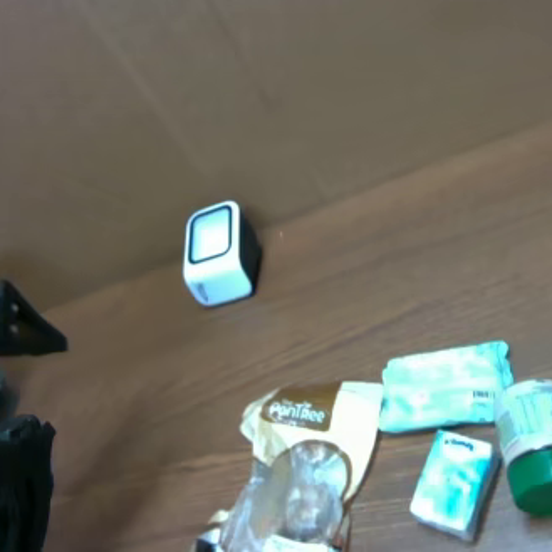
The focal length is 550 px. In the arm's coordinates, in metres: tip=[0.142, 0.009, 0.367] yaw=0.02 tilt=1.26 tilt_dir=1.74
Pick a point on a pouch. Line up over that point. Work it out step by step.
Pouch: at (301, 437)
Where the gripper would land: below the image
Error right in the image ~ -0.193 m
Error up in the image ~ 0.200 m
Image right, in the arm's axes = (cos(yaw), sin(yaw)) = (cos(0.02), sin(0.02)) = (1.000, 0.020)
Image up, in the arm's axes = (-sin(yaw), cos(yaw)) = (-0.020, 1.000)
Move = error right * image right + error up * image up = -0.193 * (1.000, 0.020) + 0.200 * (-0.020, 1.000) = (-0.197, 0.196) m
Goal = tip + move = (0.142, 0.009) + (-0.197, 0.196) = (-0.055, 0.205) m
Distance to move = sqrt((-0.197)**2 + 0.196**2) = 0.278 m
Lined up before moving (within 0.02 m)? 0.278 >= 0.02, so no
